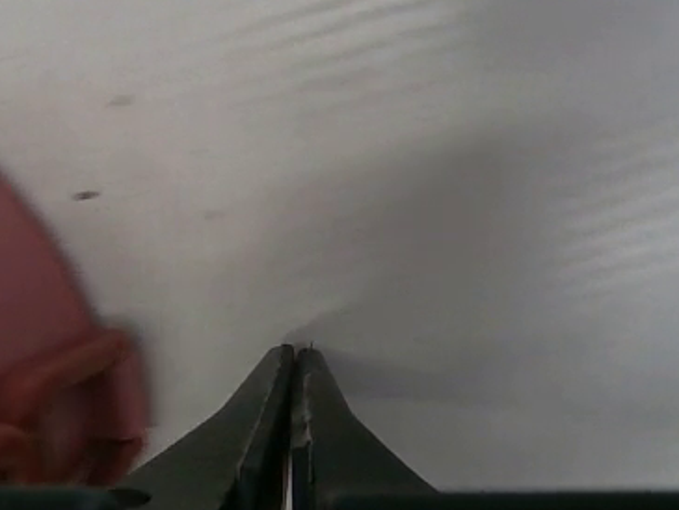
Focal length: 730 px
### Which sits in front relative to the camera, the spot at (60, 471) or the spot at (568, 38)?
The closer one is the spot at (568, 38).

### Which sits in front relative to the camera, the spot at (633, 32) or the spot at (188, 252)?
The closer one is the spot at (633, 32).

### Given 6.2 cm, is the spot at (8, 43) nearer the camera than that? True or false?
false

